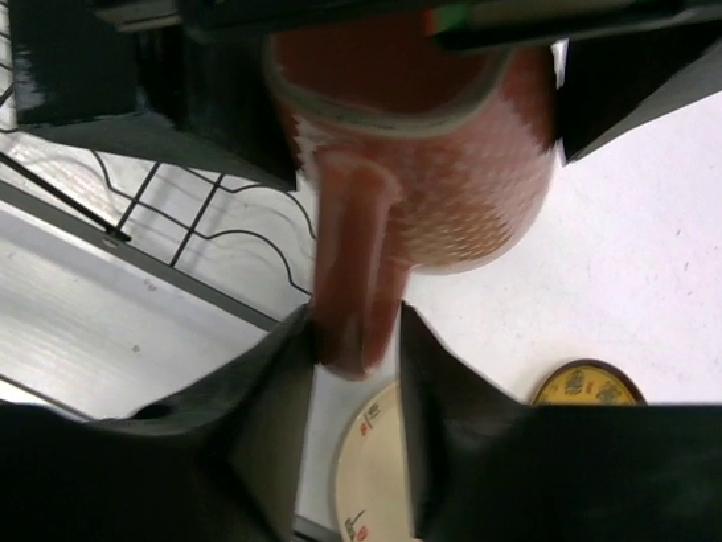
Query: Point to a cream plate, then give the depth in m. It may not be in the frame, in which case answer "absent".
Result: [370, 481], 0.365 meters
